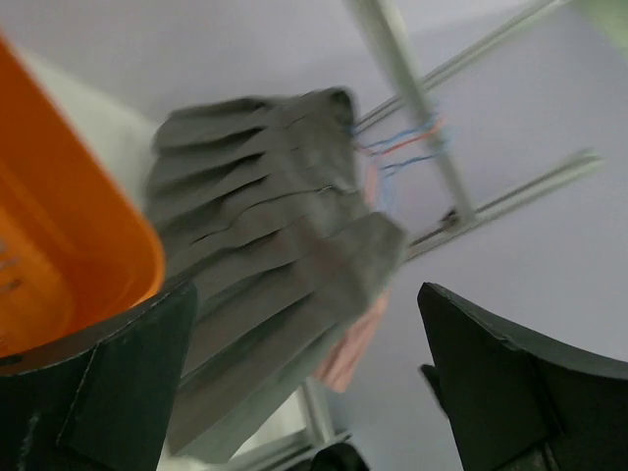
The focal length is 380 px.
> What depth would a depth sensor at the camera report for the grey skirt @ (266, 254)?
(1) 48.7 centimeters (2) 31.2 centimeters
(1)
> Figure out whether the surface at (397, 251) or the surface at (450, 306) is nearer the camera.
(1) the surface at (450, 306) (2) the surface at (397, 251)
(1)
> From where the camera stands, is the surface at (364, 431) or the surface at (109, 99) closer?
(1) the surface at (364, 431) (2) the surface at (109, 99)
(2)
